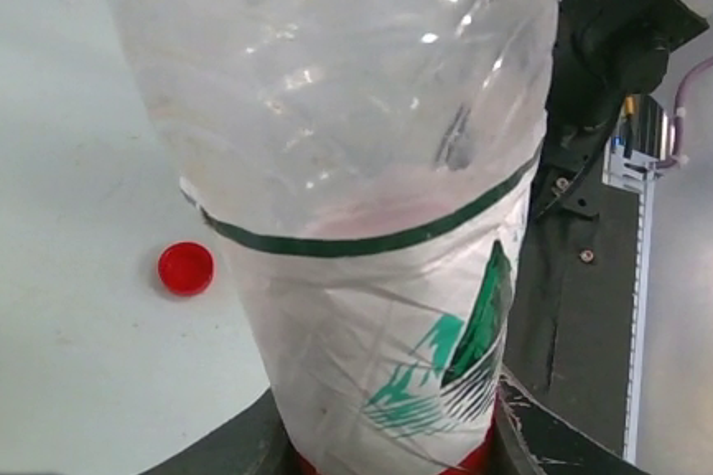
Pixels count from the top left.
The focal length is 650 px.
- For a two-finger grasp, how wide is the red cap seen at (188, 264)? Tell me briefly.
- The red cap seen at (188, 264): about 1.2in.
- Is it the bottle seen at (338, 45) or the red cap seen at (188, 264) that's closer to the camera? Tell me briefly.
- The bottle, by the look of it.
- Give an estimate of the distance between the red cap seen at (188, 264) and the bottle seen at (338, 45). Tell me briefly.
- Around 13.7in, point to point.
